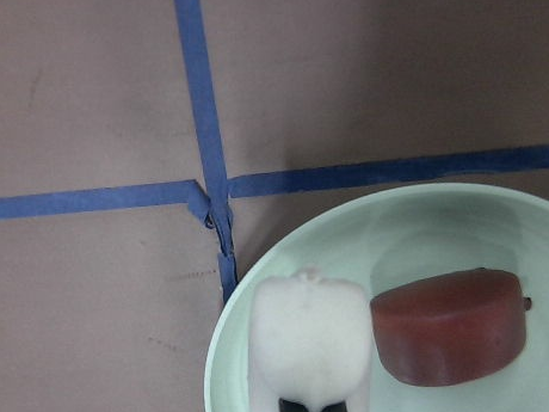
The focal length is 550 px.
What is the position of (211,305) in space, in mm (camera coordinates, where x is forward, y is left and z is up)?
(280, 32, -51)

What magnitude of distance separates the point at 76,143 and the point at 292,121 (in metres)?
0.104

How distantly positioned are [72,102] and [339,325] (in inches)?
6.96

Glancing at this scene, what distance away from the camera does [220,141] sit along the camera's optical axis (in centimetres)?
26.1

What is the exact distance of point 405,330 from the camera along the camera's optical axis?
0.235m

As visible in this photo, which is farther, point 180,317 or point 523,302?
point 180,317

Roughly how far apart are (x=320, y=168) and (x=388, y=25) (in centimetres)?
6.9

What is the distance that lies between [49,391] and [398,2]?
0.875 feet

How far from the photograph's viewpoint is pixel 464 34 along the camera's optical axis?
246 millimetres

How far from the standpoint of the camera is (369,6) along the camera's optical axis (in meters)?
0.245

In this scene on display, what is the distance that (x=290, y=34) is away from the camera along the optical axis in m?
0.250

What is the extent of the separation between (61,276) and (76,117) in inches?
3.23

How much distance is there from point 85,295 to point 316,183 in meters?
0.133

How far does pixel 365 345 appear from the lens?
6.19 inches

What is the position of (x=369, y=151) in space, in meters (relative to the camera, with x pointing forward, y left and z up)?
(0.259, -0.044, 0.026)

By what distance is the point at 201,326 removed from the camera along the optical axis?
0.933 feet

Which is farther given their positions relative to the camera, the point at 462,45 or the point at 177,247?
the point at 177,247

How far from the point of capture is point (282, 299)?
0.511 ft

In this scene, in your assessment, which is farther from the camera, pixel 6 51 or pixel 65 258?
pixel 65 258

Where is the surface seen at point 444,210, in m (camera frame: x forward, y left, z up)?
(0.249, -0.076, -0.002)

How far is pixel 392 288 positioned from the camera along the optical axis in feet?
0.878
